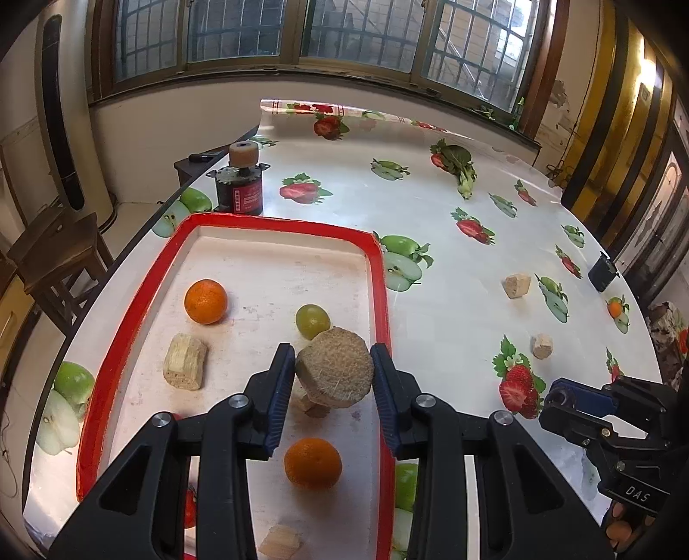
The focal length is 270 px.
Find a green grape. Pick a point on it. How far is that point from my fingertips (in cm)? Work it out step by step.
Where the fingertips would meet: at (330, 351), depth ≈ 13.1 cm
Green grape: at (312, 319), depth ≈ 19.9 cm
Forward = object depth - fingertip depth = 19.9 - 13.1 = 6.8 cm
Right of the fingertips ≈ -1.4 cm
Down from the fingertips ≈ -0.7 cm
Total distance = √(forward² + right² + down²) = √(6.8² + (-1.4)² + (-0.7)²) = 7.0 cm
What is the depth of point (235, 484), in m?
0.045
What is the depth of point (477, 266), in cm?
30.9
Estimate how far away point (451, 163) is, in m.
0.510
